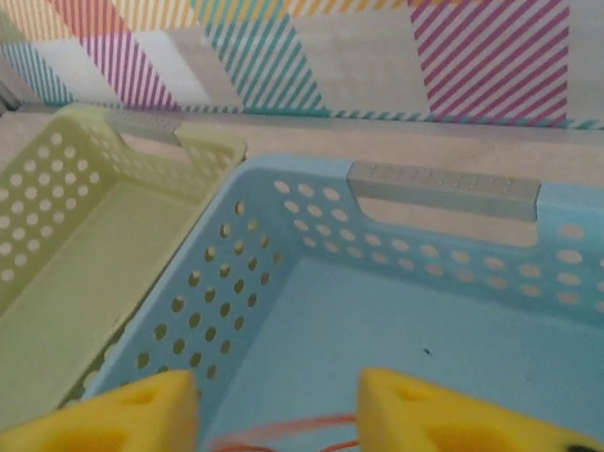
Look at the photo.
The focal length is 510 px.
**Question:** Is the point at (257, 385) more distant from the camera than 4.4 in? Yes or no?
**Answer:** Yes.

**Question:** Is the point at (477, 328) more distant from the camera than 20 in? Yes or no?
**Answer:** No.

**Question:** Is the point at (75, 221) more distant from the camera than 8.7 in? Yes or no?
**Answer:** Yes.

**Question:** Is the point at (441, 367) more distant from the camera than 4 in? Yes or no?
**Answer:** Yes.

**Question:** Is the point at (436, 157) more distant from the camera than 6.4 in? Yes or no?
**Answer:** Yes.

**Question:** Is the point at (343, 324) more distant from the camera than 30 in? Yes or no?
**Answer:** No.

